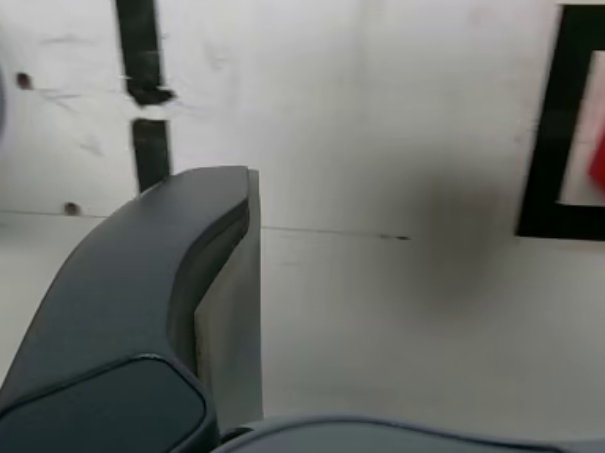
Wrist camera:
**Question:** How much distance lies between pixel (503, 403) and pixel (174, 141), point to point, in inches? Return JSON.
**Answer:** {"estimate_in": 9.1}

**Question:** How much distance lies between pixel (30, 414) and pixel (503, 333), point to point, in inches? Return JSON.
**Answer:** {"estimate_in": 11.9}

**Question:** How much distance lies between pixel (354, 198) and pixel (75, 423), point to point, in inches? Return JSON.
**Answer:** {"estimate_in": 9.8}

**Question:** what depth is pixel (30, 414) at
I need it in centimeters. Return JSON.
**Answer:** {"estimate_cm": 6.8}

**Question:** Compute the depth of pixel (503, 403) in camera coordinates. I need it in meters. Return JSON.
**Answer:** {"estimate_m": 0.354}

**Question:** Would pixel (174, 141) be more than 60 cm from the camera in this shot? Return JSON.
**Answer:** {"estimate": false}

